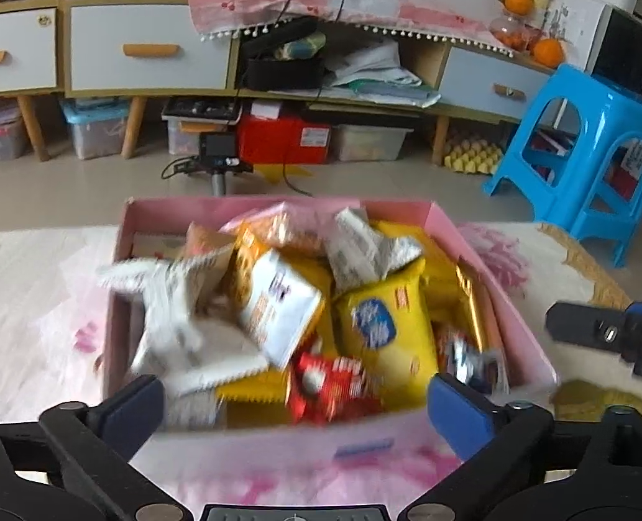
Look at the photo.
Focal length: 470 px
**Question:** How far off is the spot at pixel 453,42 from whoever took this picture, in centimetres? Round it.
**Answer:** 107

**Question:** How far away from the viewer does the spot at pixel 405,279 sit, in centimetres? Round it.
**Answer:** 27

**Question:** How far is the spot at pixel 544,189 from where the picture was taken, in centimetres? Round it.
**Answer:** 108

